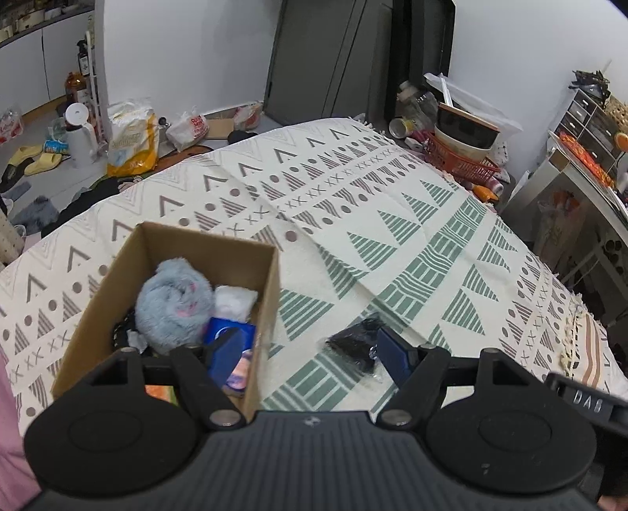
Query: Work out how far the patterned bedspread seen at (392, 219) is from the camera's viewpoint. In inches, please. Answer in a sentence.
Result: The camera is separated from the patterned bedspread seen at (392, 219) by 18.4 inches.
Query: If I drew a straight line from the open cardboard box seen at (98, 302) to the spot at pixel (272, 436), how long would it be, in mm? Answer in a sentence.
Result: The distance of the open cardboard box seen at (98, 302) from the spot at pixel (272, 436) is about 231 millimetres.
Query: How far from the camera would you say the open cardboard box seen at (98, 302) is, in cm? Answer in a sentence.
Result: The estimated depth of the open cardboard box seen at (98, 302) from the camera is 20.3 centimetres.
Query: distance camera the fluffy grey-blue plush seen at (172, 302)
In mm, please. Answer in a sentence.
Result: Seen from the camera, the fluffy grey-blue plush seen at (172, 302) lies at a depth of 242 millimetres.
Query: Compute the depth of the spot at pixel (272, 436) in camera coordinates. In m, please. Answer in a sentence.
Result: The spot at pixel (272, 436) sits 0.054 metres from the camera.
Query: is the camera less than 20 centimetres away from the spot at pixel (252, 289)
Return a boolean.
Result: false
